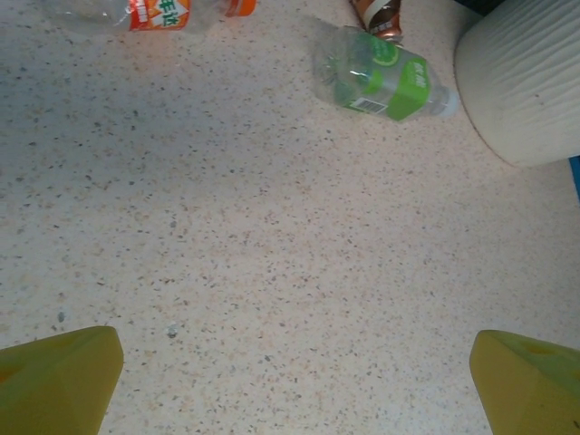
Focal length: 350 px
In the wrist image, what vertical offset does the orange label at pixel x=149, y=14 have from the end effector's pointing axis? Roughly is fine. up by 9 cm
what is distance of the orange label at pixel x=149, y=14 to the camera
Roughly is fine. 23 cm
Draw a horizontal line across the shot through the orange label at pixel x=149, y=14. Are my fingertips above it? no
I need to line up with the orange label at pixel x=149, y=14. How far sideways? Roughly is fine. left by 10 cm
